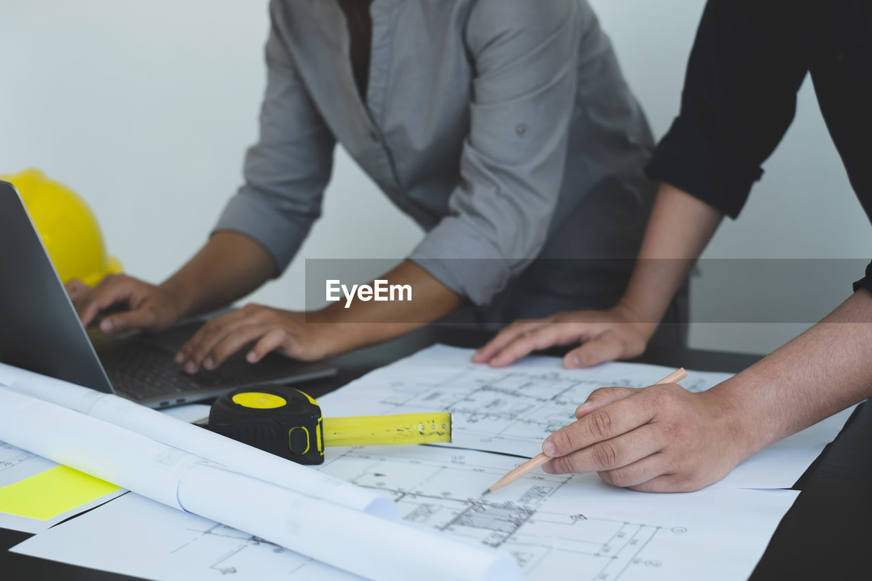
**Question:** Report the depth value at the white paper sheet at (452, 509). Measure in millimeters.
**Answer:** roughly 706 millimeters

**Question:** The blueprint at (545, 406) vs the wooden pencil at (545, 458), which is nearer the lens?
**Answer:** the wooden pencil

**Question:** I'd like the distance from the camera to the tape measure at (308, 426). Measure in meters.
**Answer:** roughly 0.761 meters

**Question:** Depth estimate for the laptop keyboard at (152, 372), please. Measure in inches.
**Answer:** roughly 39.3 inches

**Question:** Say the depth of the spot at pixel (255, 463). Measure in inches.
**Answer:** roughly 26.8 inches

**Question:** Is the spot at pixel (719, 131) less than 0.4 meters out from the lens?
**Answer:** nope

